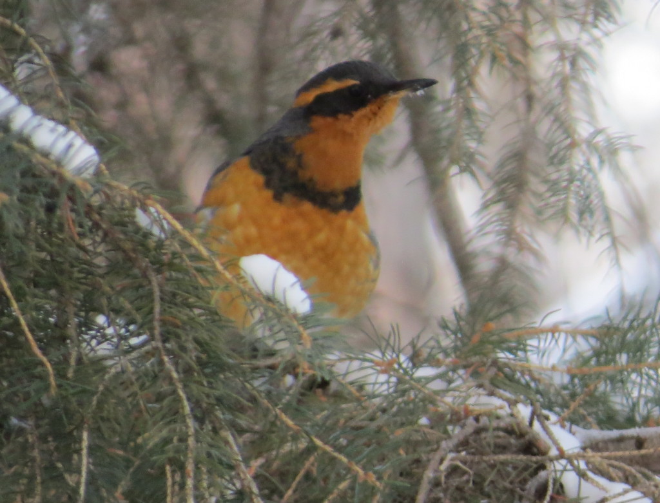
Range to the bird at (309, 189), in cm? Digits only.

49.0

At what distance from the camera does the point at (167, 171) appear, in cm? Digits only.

54.4

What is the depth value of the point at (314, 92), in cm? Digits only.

50.0

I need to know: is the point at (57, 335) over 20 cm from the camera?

yep

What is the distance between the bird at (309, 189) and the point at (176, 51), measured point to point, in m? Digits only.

0.099

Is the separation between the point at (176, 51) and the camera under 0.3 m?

nope

